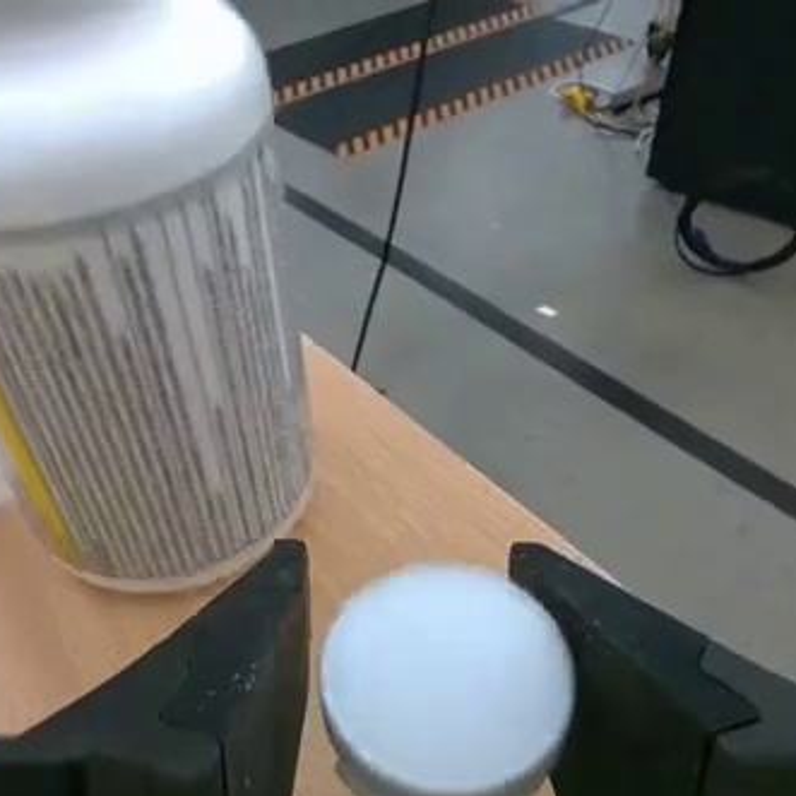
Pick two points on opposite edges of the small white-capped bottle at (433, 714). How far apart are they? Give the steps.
Actual span ~ 2.5 cm
Opposite edges: (323, 714), (571, 714)
Span in pixels = 571 - 323 = 248 px
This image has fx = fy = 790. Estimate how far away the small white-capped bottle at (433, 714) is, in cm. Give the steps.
Distance from the camera = focal length * actual span / span in pixels = 790 * 2.5 / 248 = 8.0 cm
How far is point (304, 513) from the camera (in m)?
0.18
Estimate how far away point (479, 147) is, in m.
2.46
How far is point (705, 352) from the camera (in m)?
1.70
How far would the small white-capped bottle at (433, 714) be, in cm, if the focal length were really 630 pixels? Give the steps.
Distance from the camera = focal length * actual span / span in pixels = 630 * 2.5 / 248 = 6.4 cm
